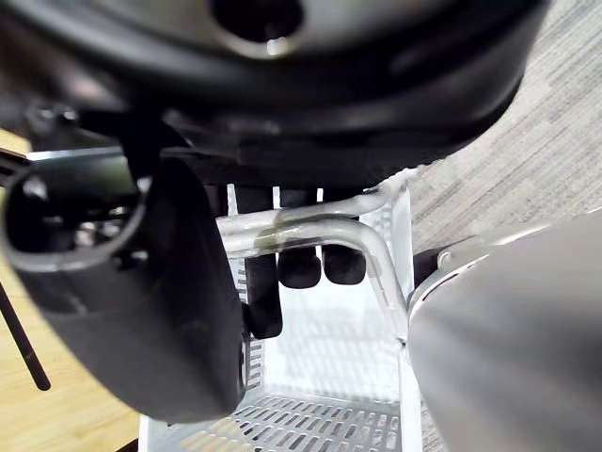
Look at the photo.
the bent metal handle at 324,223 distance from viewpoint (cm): 8.4
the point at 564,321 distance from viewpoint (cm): 13.0
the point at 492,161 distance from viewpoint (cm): 58.3
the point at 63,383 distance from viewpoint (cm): 35.8
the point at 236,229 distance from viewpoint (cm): 8.9
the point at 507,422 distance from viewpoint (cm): 10.7
